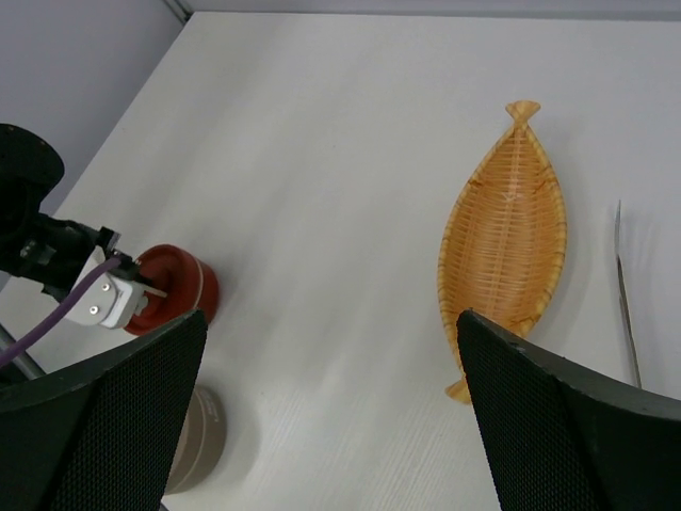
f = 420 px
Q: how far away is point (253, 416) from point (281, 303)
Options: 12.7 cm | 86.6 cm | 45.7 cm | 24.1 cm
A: 12.7 cm
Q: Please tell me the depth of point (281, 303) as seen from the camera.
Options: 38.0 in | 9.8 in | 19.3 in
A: 19.3 in
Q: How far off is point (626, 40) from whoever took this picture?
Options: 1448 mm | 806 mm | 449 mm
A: 449 mm
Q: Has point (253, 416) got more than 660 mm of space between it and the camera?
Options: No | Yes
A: No
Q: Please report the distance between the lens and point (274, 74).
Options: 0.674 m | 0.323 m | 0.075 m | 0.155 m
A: 0.674 m
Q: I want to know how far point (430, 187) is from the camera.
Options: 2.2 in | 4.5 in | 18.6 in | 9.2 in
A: 18.6 in
